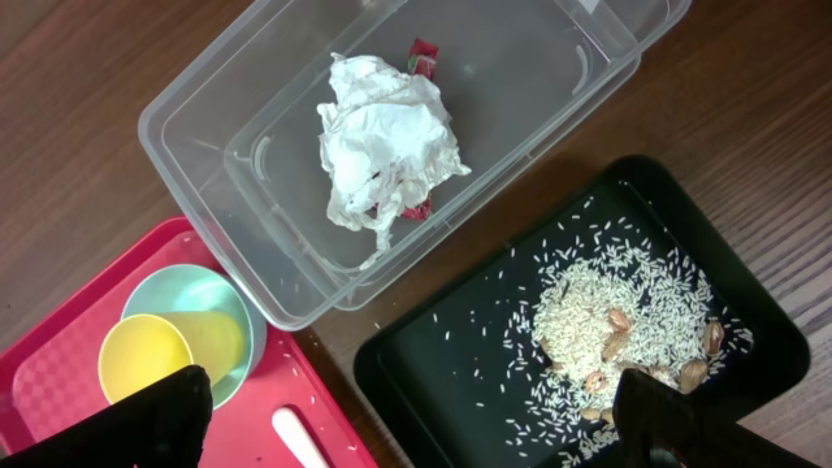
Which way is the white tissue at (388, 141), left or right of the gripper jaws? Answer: Left
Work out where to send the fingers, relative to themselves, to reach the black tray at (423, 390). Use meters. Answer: 0.008 m right; 0.193 m down; 0.192 m forward
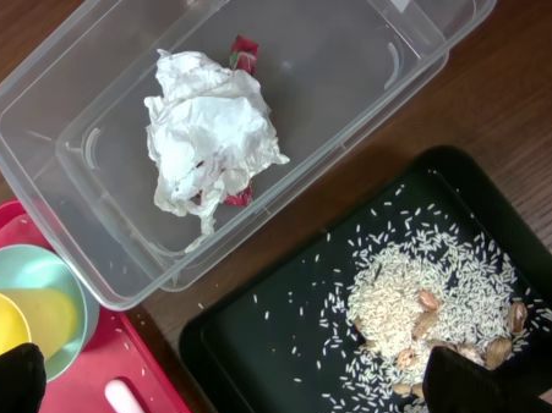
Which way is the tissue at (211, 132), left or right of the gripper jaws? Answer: Left
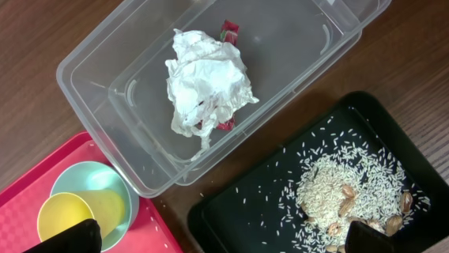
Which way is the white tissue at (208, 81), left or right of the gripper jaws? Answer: Left
